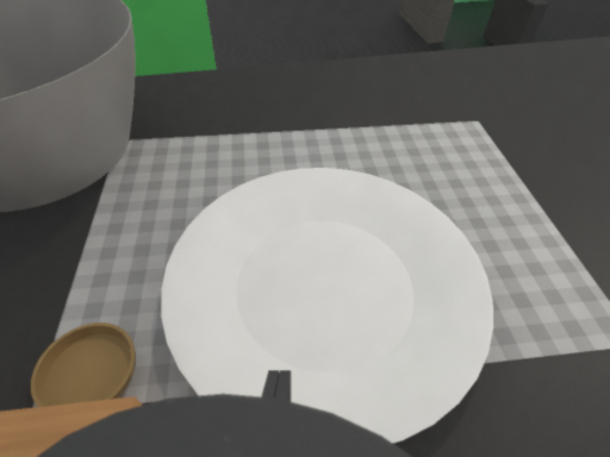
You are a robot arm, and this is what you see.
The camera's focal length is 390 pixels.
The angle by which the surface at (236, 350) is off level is 20°.
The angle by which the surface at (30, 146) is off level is 73°.
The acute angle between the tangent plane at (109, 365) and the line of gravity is 90°.
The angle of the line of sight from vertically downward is 41°.
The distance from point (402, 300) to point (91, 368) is 21.8 cm.
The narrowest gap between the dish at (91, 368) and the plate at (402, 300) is 2.4 cm.
